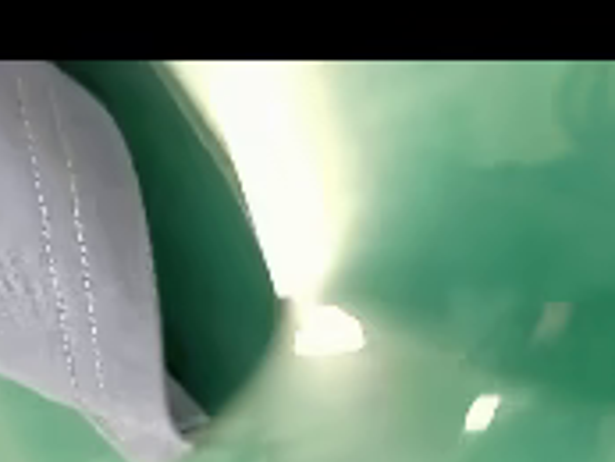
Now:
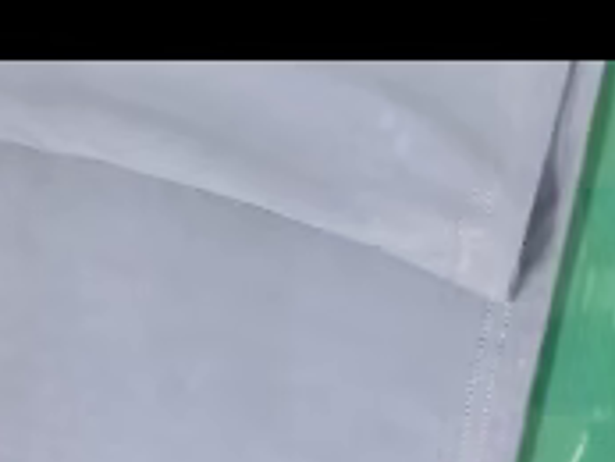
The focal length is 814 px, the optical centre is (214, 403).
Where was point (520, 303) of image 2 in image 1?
out of view
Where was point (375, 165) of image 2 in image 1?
out of view
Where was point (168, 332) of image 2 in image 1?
out of view
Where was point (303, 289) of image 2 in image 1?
out of view
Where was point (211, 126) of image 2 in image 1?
out of view
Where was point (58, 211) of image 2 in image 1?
out of view
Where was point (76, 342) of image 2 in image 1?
out of view
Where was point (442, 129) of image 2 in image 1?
out of view
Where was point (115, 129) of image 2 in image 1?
out of view
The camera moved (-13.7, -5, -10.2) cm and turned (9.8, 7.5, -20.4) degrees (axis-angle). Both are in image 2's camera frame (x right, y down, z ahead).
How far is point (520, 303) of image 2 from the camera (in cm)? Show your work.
Match in image 1: out of view, so can't triangulate
Depth by eye ≈ 28.9 cm
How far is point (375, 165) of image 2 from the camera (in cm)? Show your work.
Match in image 1: out of view, so can't triangulate
Depth by eye ≈ 29.7 cm
